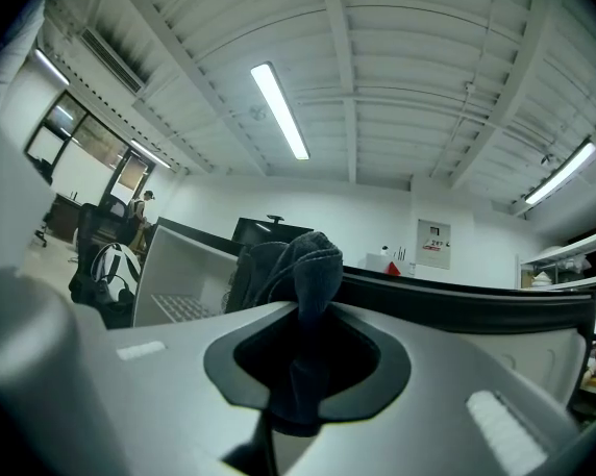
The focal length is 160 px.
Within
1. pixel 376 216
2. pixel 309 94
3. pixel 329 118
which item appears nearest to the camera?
pixel 309 94

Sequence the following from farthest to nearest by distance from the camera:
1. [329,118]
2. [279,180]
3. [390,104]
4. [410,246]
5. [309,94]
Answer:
[279,180], [410,246], [329,118], [309,94], [390,104]

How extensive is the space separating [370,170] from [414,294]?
8.498 feet

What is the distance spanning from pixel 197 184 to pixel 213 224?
5.300 feet

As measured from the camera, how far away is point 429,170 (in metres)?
1.686

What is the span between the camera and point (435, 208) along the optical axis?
170.6 cm

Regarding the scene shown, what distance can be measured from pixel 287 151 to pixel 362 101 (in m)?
1.484

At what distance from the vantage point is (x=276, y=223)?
7.165 feet

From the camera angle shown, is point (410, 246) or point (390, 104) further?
point (410, 246)

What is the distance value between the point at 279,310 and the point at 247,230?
236.5cm

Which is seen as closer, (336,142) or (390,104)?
(390,104)

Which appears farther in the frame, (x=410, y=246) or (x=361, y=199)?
(x=361, y=199)

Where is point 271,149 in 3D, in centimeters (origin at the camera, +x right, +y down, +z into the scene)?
(-48.1, -152.1, 247.2)

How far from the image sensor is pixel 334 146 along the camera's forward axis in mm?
1946

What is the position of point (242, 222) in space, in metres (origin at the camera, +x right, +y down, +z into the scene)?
(-0.875, -0.237, 2.407)

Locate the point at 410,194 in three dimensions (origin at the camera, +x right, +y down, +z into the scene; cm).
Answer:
(171.5, -65.6, 201.4)

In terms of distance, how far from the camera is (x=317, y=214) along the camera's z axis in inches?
95.96

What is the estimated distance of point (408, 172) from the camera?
190.3cm

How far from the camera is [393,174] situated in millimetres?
2075

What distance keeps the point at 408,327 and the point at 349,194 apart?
253.0cm

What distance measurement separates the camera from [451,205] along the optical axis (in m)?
1.621

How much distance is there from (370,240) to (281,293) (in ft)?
7.203

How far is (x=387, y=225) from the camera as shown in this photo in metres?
2.028
